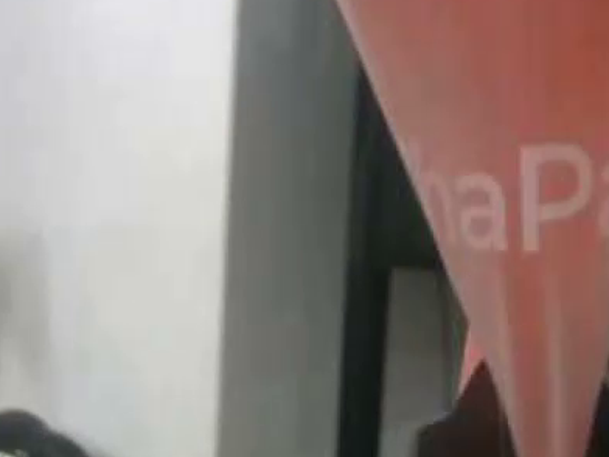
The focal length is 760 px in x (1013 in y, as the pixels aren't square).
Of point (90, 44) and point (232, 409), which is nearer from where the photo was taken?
point (232, 409)

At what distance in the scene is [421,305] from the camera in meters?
1.060

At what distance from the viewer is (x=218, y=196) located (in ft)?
2.807

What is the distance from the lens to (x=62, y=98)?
1006 millimetres

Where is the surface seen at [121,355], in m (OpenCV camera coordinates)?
(-0.205, 0.113, 0.936)

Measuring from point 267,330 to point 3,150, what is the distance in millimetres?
402

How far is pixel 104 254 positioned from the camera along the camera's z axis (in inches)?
37.60

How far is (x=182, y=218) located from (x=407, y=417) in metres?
0.371

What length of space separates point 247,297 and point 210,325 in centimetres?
4.8

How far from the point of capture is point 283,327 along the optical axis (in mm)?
923

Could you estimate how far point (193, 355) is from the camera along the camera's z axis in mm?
871

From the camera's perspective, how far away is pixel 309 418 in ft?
3.164

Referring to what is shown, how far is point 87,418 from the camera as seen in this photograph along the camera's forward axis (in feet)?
3.172

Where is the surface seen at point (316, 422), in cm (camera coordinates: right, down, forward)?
(1.6, 18.6, 97.2)

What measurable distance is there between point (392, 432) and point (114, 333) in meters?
0.356

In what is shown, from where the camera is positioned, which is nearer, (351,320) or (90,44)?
(351,320)
